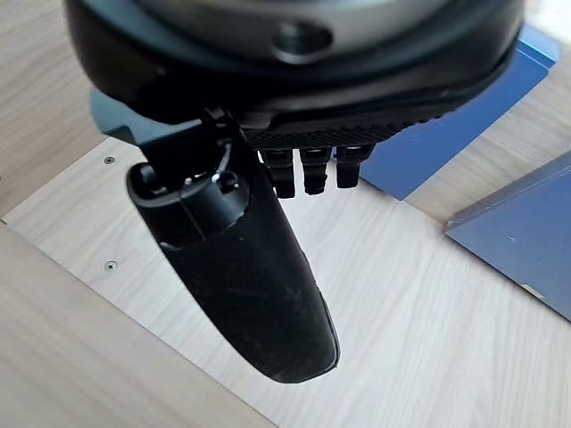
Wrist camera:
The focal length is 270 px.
Question: What is the depth value of the spot at pixel (142, 69)? Give it in centimeters. Roughly is fine. Answer in a sentence.
Answer: I'd say 5 cm.

Question: Which lies at the greater depth: the spot at pixel (23, 132) or the spot at pixel (456, 357)? Tell me briefly.
Answer: Probably the spot at pixel (456, 357).

Question: Need depth of the spot at pixel (119, 320) from the camera. Give it in centimeters. Roughly is fine. Answer in a sentence.
Answer: It's roughly 28 cm from the lens.

Question: What's the camera's distance to the spot at pixel (276, 141)? Give it in centimeters. Roughly is fine. Tell me briefly.
Answer: Somewhere near 7 cm.

Question: Judging from the image, how far is the spot at pixel (504, 200) from the spot at pixel (142, 69)? Give it in centimeters. Roughly is fine. Answer in a sentence.
Answer: It's about 43 cm.

